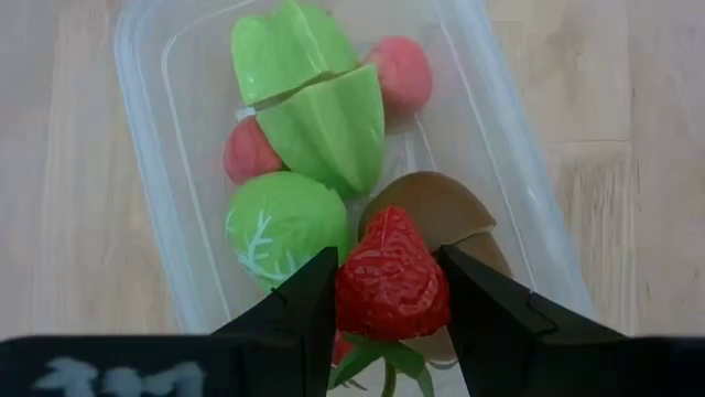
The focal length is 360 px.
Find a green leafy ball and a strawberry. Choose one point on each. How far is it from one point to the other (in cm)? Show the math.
Green leafy ball: at (282, 225), depth ≈ 11.4 cm
Strawberry: at (391, 289), depth ≈ 8.4 cm
Offset across the image ≈ 3.4 cm
Depth offset = 11.4 − 8.4 = 3.0 cm
Straight-line distance = √(offset across the image² + depth offset²) = √(3.4² + 3.0²) = 4.5 cm
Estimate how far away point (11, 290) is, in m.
0.169
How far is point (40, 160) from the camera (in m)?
0.173
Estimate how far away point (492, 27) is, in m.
0.162
